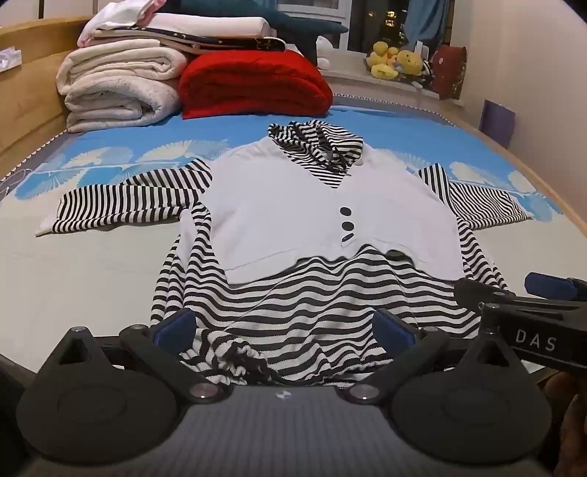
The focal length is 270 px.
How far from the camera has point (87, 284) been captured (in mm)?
318

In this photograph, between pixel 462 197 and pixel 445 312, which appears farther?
pixel 462 197

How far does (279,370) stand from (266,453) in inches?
9.14

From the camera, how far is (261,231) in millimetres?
423

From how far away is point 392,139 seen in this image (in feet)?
2.759

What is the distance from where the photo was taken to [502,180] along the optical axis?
70.8cm

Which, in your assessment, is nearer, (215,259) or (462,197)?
(215,259)

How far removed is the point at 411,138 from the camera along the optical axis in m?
0.884

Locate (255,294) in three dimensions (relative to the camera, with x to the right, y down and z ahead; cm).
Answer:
(-4.0, 6.2, 33.6)

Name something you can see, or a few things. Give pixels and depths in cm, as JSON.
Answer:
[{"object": "red blanket", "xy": [253, 84], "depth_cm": 85.7}, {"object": "bed", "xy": [91, 264], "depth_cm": 34.7}]

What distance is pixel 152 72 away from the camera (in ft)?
2.632

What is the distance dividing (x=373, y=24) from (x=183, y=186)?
91.57 inches

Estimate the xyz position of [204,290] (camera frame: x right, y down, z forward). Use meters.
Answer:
(-0.095, 0.052, 0.300)

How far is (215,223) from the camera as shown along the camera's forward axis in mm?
422

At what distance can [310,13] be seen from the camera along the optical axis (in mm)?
1634

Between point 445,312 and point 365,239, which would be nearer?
point 445,312

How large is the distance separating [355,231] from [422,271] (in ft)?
0.428

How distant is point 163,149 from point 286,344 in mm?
656
